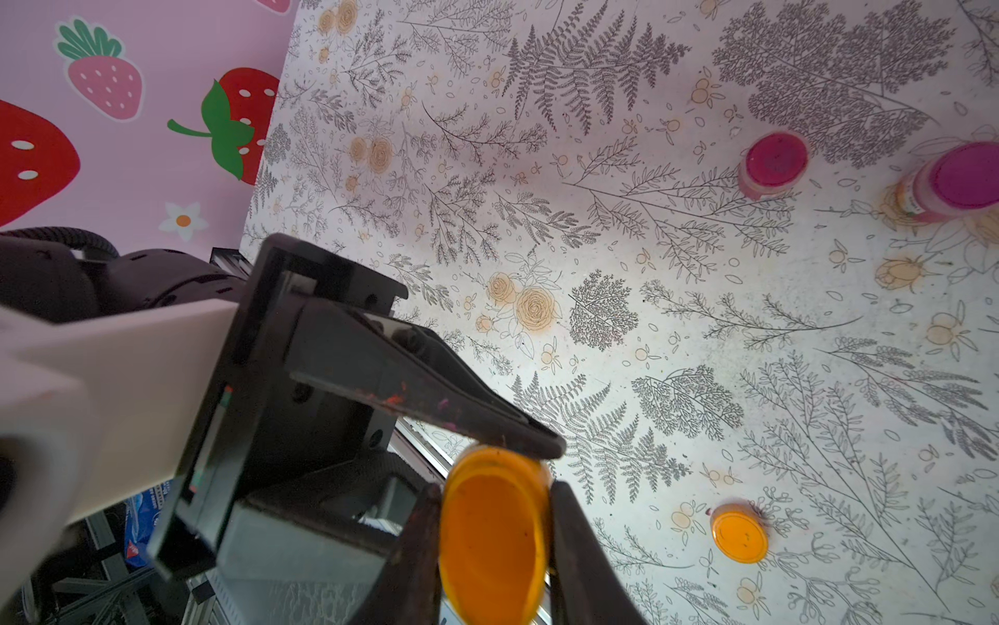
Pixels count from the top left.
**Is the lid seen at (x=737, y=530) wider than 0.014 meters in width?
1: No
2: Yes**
2

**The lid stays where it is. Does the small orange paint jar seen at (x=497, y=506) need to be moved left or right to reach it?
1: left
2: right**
2

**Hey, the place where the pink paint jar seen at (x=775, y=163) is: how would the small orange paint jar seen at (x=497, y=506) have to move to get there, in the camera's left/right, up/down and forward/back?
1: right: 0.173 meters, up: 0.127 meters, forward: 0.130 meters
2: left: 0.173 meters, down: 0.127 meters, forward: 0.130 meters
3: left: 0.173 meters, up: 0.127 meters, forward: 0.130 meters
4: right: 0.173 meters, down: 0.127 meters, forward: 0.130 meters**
1

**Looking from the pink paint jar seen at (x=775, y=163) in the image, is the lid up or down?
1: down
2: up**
1

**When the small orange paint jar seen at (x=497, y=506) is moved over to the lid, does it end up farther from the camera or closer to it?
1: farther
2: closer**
1

